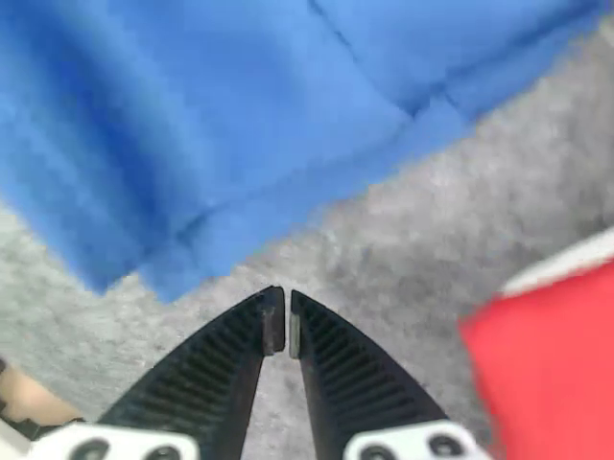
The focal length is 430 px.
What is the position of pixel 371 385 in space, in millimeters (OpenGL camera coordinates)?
(14, -33, -91)

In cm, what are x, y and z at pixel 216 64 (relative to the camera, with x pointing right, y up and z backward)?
(-2.2, 4.1, -11.2)

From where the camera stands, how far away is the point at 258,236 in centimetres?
13.6

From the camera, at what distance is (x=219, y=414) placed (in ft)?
0.270

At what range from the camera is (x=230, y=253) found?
13.9cm

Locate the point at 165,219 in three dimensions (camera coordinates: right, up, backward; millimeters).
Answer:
(-42, 2, -133)

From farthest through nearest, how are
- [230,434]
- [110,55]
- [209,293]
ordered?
1. [209,293]
2. [110,55]
3. [230,434]

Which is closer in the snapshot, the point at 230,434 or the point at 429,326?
the point at 230,434

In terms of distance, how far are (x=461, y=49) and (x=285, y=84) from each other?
45 millimetres

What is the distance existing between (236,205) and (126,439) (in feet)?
0.238

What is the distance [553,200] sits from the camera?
0.414 feet

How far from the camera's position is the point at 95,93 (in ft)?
0.380

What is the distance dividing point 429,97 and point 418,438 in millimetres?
82

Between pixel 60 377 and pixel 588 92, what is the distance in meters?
0.202

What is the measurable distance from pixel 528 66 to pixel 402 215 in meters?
0.050

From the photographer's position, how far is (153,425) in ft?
0.258

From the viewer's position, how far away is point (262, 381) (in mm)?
166

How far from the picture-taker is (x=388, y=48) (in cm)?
10.9

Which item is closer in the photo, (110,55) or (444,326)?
(110,55)

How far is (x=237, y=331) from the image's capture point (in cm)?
10.8

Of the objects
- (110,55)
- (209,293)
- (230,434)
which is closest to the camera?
(230,434)

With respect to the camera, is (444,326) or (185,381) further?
(444,326)

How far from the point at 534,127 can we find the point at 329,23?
0.199ft
